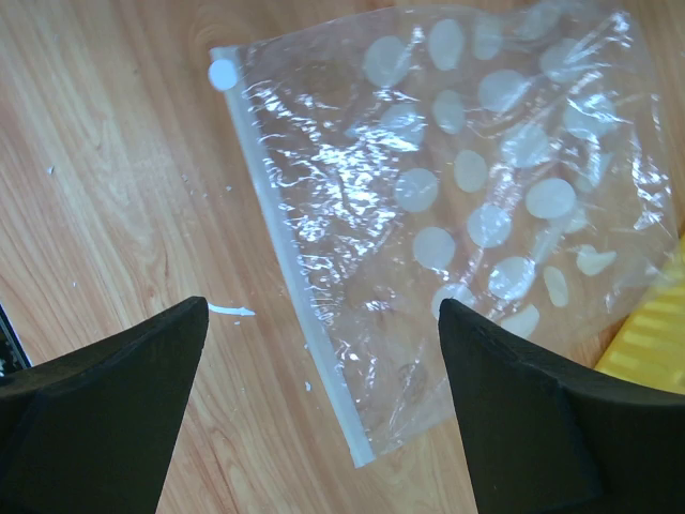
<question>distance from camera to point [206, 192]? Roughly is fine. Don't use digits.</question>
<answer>two hundred forty-nine millimetres</answer>
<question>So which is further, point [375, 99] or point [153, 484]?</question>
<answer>point [375, 99]</answer>
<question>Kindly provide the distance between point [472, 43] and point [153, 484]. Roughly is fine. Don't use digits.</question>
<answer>three hundred five millimetres</answer>
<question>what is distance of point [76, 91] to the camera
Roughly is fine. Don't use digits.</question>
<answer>two hundred thirty-two millimetres</answer>
